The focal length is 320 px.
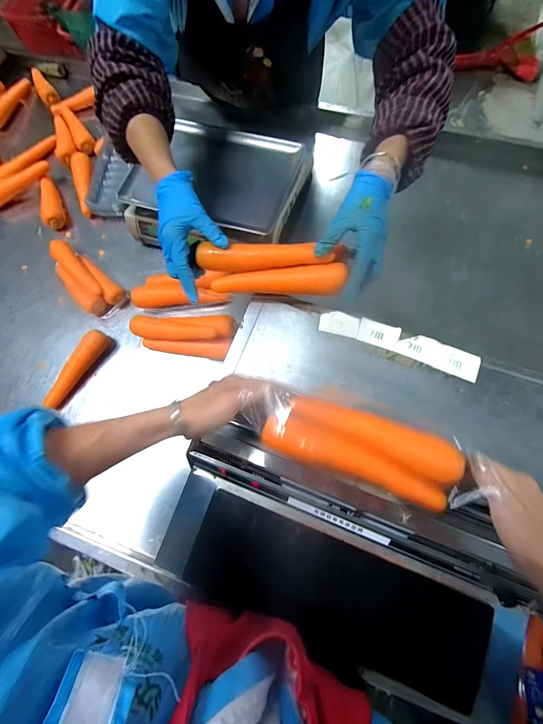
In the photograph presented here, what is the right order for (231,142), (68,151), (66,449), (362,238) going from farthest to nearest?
(68,151), (231,142), (362,238), (66,449)

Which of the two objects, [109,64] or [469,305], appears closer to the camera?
[109,64]

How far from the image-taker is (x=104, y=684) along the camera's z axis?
171 millimetres

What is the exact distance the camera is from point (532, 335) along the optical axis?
23.92 inches

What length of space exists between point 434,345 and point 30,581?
0.494 metres

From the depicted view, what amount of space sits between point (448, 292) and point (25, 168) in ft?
3.379

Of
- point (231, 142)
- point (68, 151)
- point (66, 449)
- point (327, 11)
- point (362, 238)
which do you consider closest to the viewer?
point (66, 449)

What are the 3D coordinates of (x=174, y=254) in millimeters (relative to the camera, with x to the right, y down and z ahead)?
(-133, -148, 433)

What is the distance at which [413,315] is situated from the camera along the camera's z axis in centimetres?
64.1

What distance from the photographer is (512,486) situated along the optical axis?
11.78 inches

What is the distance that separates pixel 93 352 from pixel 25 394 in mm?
164

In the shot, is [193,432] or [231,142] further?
[231,142]

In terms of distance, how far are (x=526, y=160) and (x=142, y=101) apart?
0.817 metres

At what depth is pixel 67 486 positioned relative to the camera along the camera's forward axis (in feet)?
0.930

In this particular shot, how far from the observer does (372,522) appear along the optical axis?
43.6 cm

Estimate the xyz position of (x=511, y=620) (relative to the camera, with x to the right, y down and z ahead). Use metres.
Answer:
(0.303, 0.327, 0.400)

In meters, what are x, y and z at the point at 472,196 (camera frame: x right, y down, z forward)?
(0.461, -0.380, 0.728)

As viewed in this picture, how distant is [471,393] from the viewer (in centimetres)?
43.1

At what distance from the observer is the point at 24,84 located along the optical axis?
890mm

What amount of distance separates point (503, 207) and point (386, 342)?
1.801 feet

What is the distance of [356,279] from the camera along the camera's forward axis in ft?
1.444

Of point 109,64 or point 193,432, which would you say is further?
point 109,64

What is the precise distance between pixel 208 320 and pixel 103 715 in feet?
1.693
